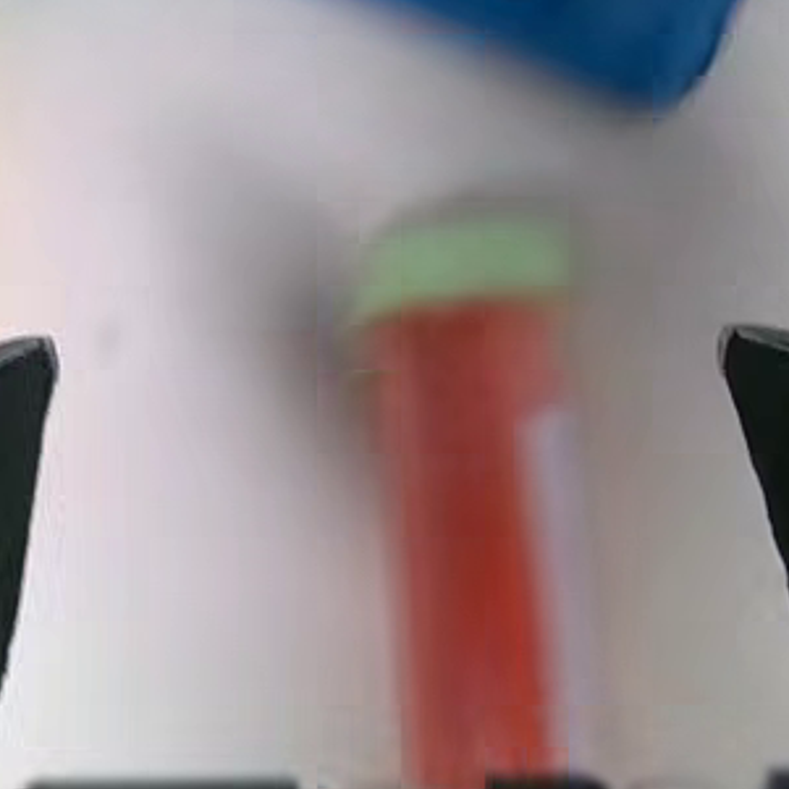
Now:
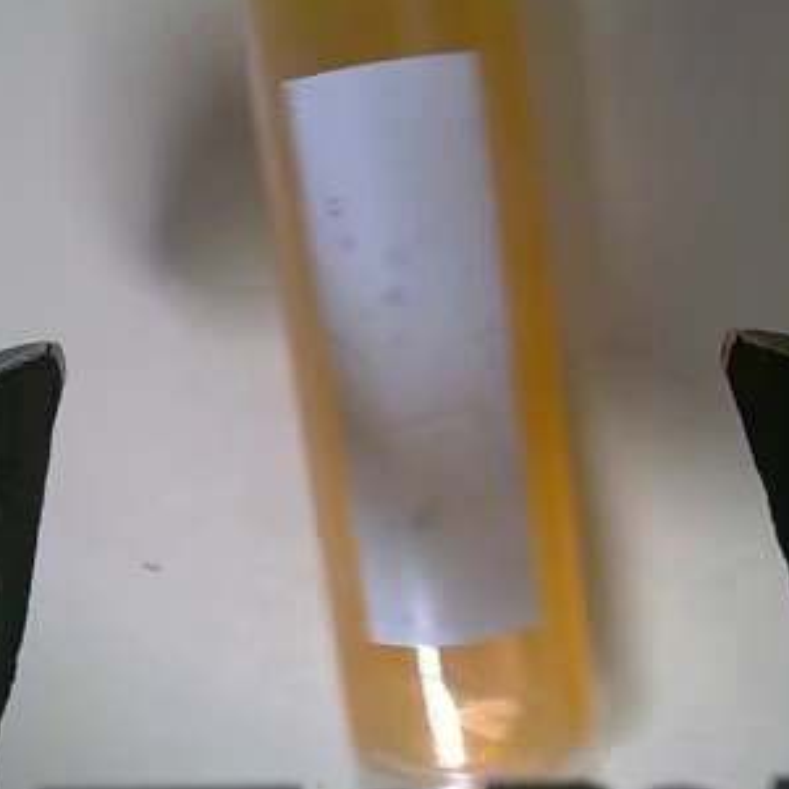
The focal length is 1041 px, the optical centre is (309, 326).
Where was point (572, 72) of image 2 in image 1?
out of view
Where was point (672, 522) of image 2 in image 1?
out of view
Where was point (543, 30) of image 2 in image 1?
out of view
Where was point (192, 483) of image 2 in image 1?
out of view
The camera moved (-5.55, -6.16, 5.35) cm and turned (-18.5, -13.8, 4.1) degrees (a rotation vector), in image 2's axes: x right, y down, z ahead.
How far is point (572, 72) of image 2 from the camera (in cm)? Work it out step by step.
Same point in image 1: out of view, so can't triangulate
Depth ≈ 11.5 cm
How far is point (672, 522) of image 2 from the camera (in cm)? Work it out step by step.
Same point in image 1: out of view, so can't triangulate
Depth ≈ 11.8 cm
